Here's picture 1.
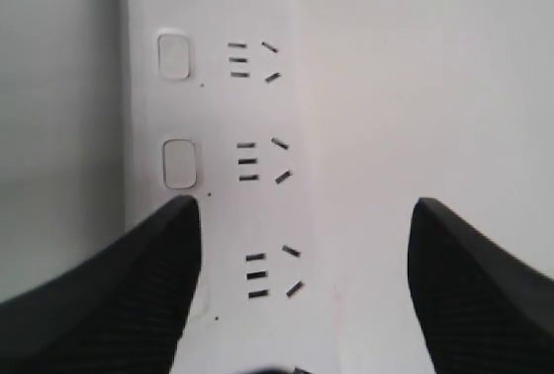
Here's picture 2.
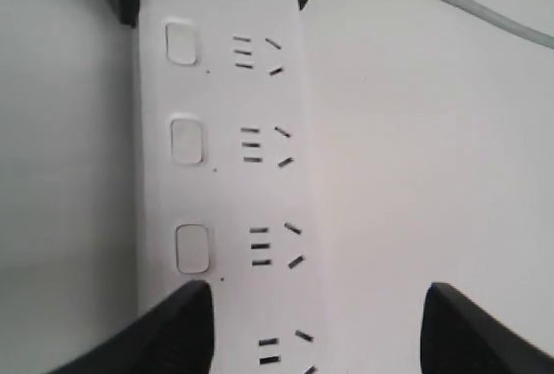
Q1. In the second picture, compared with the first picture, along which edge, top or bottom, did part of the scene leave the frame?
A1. Bottom

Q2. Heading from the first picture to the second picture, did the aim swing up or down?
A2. Up

